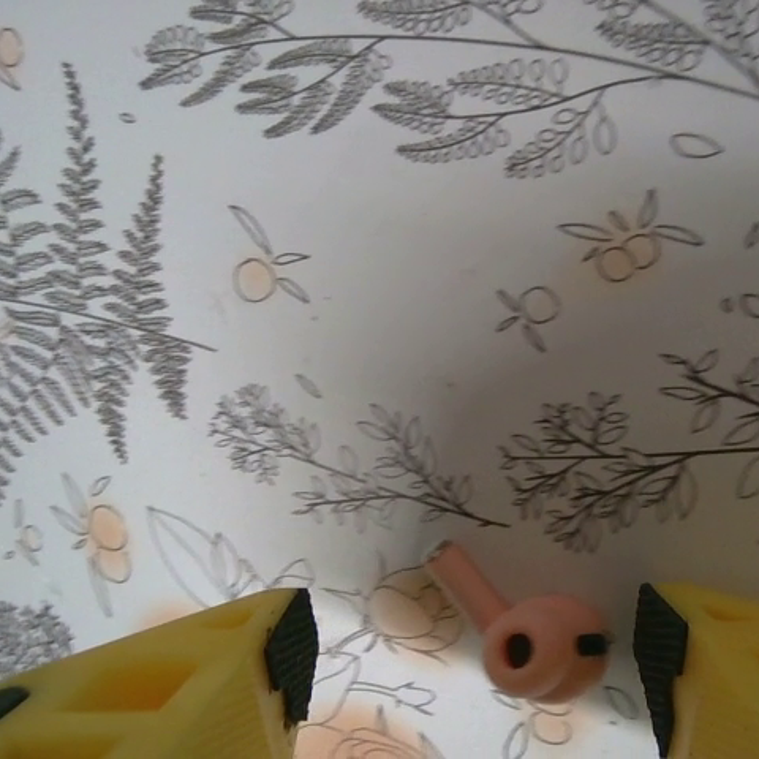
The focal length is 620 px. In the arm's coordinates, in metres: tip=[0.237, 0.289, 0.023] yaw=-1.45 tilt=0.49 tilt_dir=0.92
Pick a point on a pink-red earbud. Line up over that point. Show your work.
Pink-red earbud: at (536, 641)
Where the gripper would land: (495, 590)
Gap right in the picture ≈ 0.009 m
Gap up in the picture ≈ -0.004 m
Picture right, in the arm's axes = (cos(yaw), sin(yaw)) = (cos(-1.45), sin(-1.45)) = (0.121, -0.993)
Picture up, in the arm's axes = (-sin(yaw), cos(yaw)) = (0.993, 0.121)
Move = gap right × picture right + gap up × picture up = 0.009 × (0.121, -0.993) + (-0.004) × (0.993, 0.121) = (-0.003, -0.009) m
Target = tip + move = (0.237, 0.289) + (-0.003, -0.009) = (0.234, 0.280) m
Length of the move = √((-0.003)² + (-0.009)²) = 0.009 m
Already lined up (within 0.02 m)? 0.009 < 0.02, so yes
